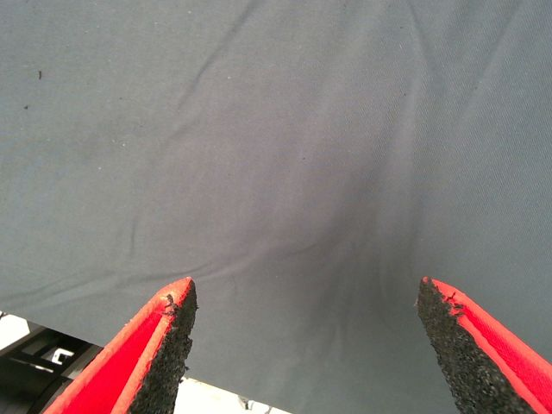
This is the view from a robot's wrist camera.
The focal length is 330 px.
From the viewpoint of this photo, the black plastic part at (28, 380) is 491 mm away.
